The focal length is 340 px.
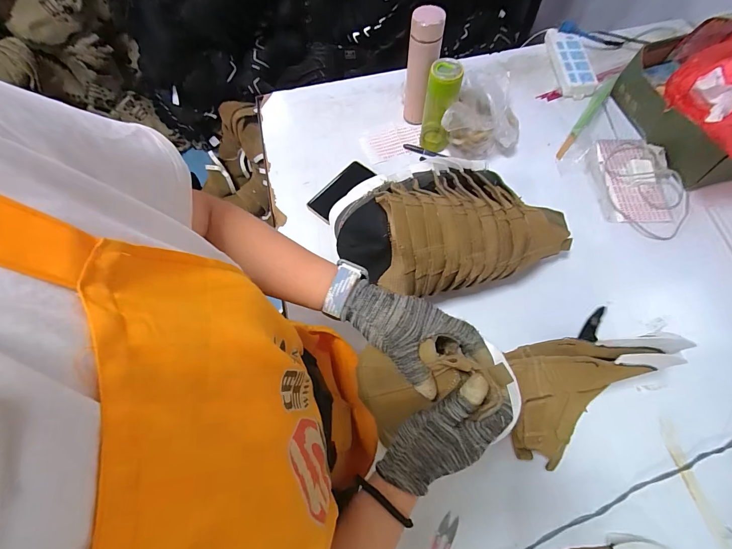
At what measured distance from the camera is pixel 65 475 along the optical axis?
13.1cm

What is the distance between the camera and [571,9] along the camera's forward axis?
46.63 inches

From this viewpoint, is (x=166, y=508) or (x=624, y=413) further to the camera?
(x=624, y=413)

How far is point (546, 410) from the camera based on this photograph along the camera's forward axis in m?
0.486

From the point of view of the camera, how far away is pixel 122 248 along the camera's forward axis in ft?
0.616

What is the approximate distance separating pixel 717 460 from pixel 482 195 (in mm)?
556

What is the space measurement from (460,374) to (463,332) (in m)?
0.047

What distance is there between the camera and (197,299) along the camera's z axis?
223 millimetres

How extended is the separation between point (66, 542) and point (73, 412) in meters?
0.046

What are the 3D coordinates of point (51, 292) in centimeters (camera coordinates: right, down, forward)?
(-14.5, 0.8, 15.7)

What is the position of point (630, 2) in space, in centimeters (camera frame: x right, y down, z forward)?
(89.7, -92.3, 115.3)

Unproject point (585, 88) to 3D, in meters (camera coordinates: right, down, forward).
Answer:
(0.562, -0.476, 0.870)

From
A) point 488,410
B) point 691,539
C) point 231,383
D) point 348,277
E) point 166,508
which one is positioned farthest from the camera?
point 691,539

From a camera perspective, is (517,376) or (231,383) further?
(517,376)

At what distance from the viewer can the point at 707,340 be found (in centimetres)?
61.9

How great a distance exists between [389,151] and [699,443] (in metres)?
0.796

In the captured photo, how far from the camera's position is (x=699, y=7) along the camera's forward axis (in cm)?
114.3

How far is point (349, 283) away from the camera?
0.375 m

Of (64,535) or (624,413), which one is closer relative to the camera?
(64,535)

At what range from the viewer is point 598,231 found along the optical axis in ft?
2.362

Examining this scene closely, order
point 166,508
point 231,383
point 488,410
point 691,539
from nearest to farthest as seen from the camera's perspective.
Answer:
point 166,508
point 231,383
point 488,410
point 691,539

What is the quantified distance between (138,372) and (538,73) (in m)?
1.106

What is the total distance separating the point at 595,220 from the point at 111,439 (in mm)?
856
